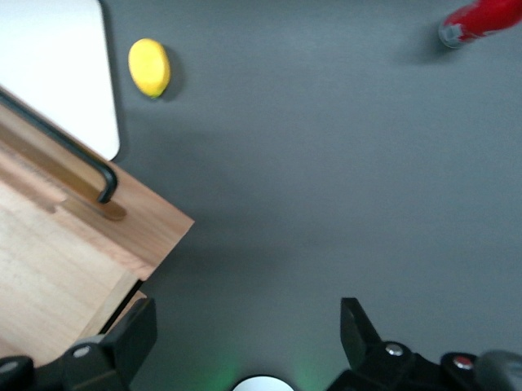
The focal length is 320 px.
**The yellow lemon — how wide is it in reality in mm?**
58

